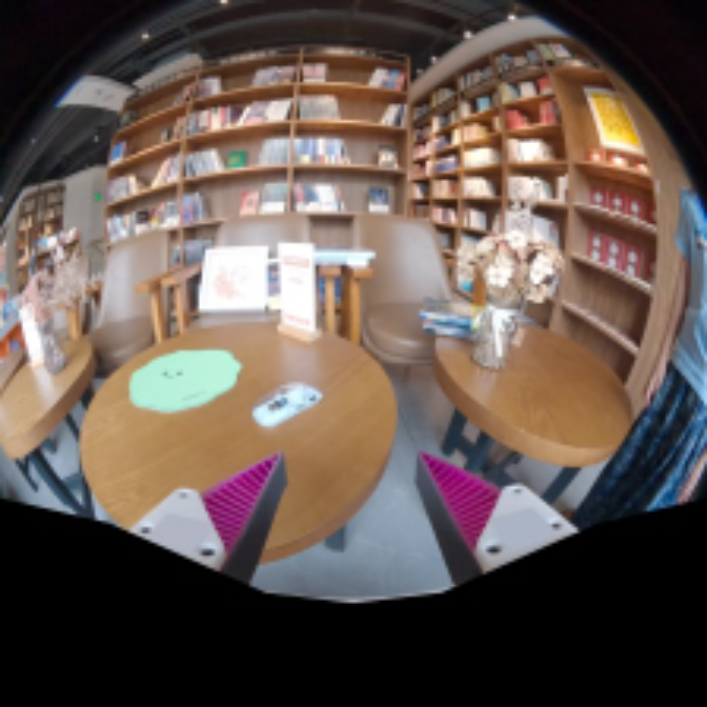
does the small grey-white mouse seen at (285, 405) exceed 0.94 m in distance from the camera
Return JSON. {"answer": false}
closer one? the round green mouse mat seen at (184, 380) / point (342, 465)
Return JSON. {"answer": "point (342, 465)"}
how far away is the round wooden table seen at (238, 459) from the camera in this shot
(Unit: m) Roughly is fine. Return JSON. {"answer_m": 0.32}
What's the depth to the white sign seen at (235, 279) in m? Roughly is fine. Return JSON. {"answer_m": 1.07}
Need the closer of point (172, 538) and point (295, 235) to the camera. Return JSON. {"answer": "point (172, 538)"}
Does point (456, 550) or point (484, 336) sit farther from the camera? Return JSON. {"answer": "point (484, 336)"}
